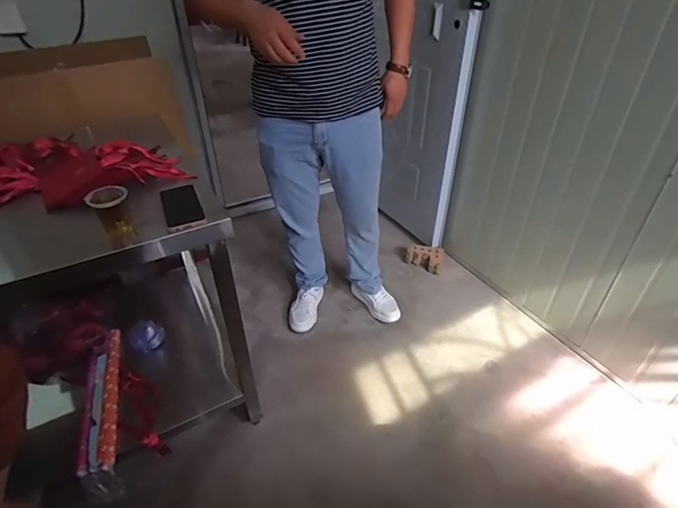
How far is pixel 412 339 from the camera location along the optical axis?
1.679 metres

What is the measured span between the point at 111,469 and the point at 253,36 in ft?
3.853

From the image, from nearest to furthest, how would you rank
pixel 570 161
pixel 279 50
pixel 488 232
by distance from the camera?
pixel 279 50 → pixel 570 161 → pixel 488 232

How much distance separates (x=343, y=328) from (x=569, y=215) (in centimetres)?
95.8

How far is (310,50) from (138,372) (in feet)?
3.688

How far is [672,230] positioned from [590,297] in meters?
0.378

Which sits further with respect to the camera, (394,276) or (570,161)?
(394,276)

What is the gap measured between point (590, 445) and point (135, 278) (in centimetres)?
185.0

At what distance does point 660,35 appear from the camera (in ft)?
3.584

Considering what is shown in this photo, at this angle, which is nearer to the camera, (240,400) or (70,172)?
(70,172)

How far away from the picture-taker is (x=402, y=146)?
2064mm

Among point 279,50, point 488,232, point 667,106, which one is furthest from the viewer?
point 488,232

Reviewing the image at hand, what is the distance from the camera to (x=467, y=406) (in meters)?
1.439

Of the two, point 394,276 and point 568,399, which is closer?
point 568,399

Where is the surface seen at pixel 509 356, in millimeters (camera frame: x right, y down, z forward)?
(665, 402, 1625)

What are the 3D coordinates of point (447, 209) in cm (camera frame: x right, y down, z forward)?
(52.5, -21.5, 200.3)

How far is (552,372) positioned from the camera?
1.570 m

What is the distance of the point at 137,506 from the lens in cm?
115.8

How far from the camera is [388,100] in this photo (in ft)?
4.235

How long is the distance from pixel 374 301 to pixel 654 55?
1.198 m

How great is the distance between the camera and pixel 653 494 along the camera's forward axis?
4.021 feet

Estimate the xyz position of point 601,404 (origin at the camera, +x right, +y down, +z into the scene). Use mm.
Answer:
(919, 528, 1457)

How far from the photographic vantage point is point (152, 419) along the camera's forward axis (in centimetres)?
117.8
